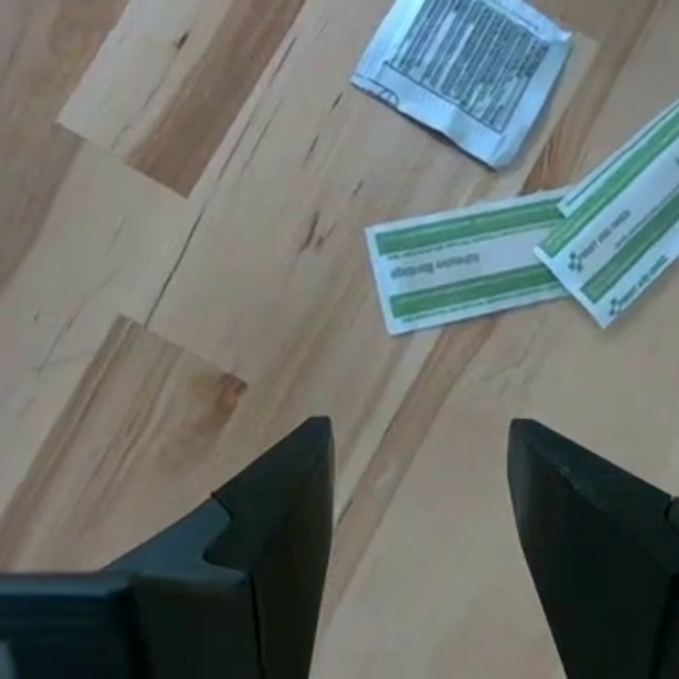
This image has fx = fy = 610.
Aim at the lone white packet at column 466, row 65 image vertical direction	up
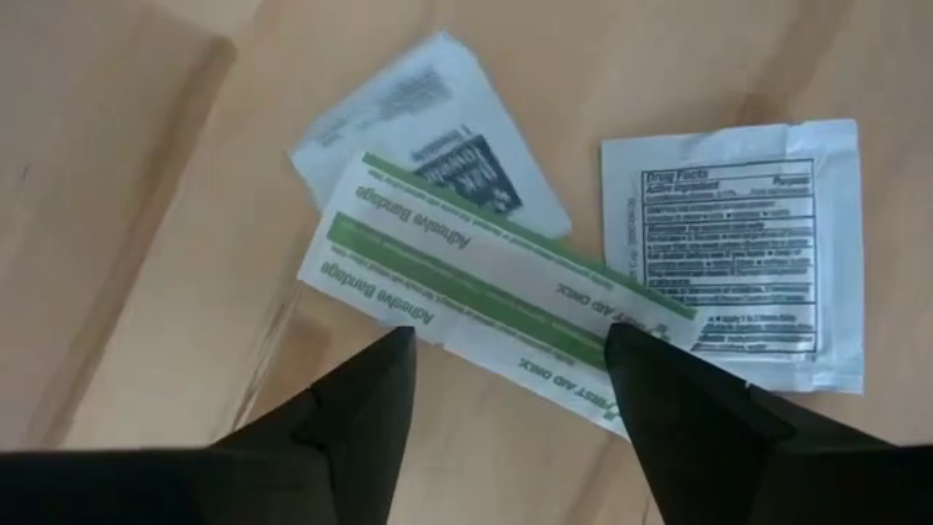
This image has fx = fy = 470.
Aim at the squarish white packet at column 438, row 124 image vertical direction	up
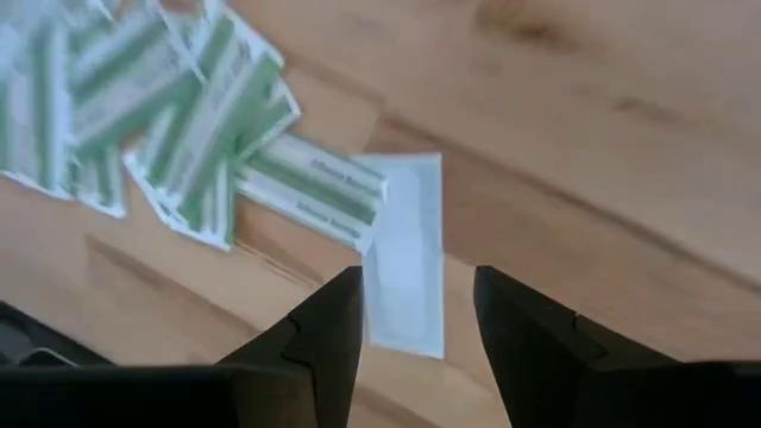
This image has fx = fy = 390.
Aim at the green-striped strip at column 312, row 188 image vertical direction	up
